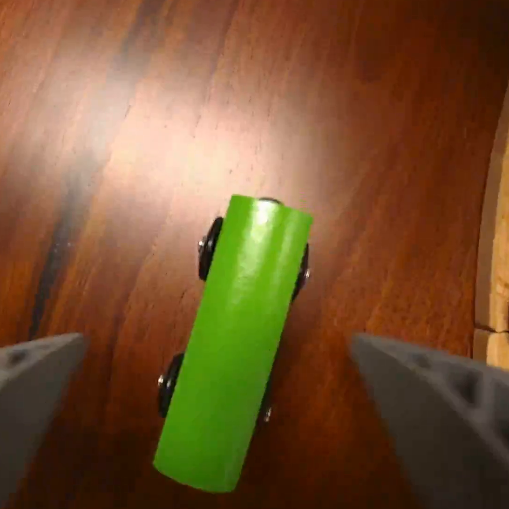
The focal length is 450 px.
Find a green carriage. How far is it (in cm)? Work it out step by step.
Pixel: (231, 352)
Endpoints: (187, 485), (272, 199)
Apparent size = sqrt((272 - 187)^2 + (485 - 199)^2) = 298 px
Actual size ≈ 7.0 cm
Distance from the camera = focal length * actual size / apparent size = 450 * 7.0 / 298 = 10.6 cm
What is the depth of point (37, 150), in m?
0.152
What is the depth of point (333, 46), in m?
0.151
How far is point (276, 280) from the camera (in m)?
0.108
